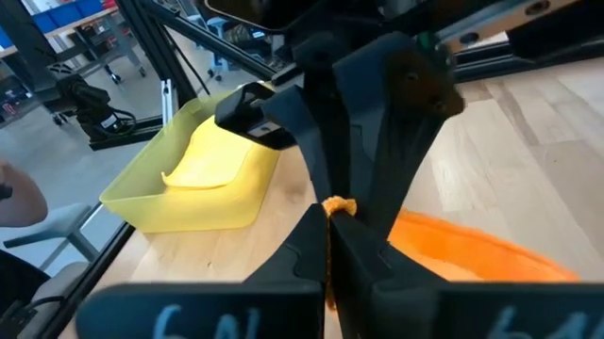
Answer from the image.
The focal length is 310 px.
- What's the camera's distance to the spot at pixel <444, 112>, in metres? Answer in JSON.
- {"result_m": 0.134}
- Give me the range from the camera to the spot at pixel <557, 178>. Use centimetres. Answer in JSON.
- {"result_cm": 27.4}
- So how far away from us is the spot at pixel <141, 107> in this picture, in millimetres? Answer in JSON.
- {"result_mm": 3225}
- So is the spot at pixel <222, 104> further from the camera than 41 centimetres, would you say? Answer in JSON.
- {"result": false}
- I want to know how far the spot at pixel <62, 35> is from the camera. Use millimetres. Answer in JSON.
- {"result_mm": 3410}
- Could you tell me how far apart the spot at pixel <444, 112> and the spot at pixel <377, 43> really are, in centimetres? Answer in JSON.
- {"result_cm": 4.8}
